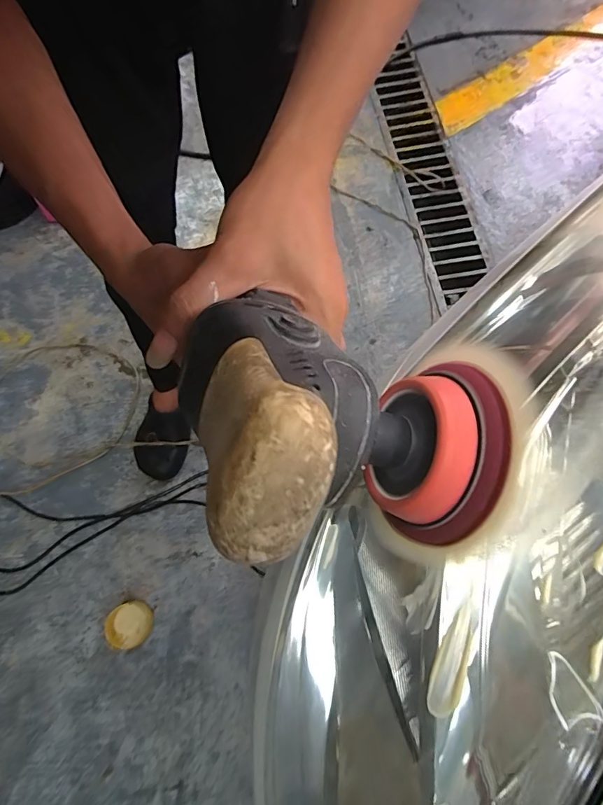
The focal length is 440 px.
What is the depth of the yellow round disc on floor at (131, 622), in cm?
90.9
